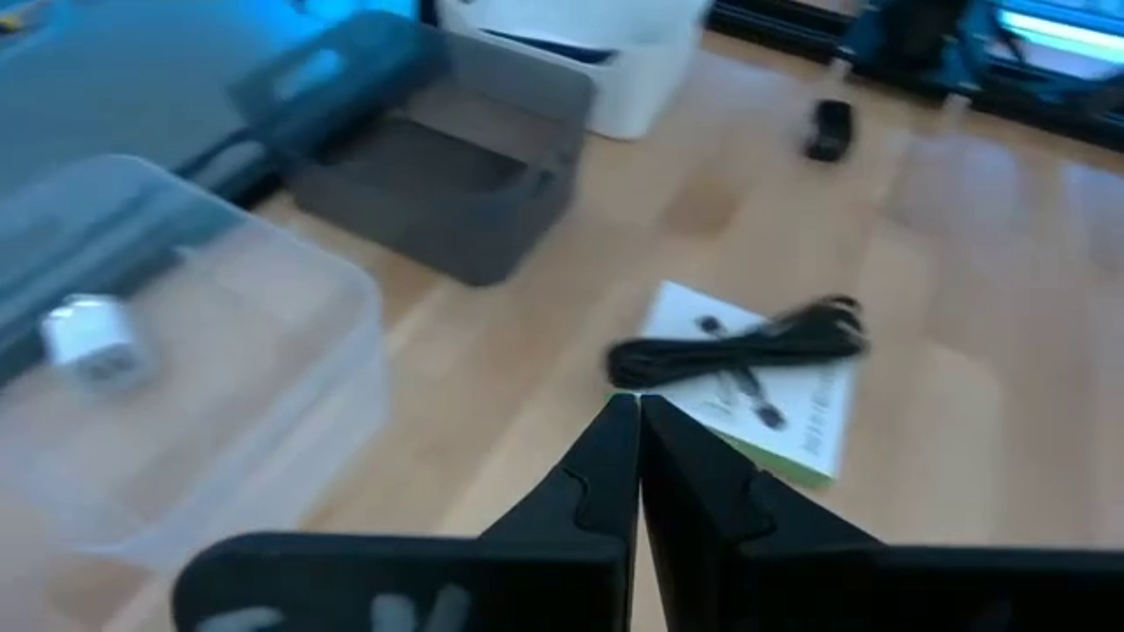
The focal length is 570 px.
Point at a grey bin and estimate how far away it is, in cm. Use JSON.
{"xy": [415, 123], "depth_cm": 45.6}
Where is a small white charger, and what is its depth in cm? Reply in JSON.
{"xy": [99, 351], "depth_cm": 27.4}
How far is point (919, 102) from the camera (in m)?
0.52
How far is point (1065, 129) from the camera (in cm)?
49.7
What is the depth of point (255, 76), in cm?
34.9
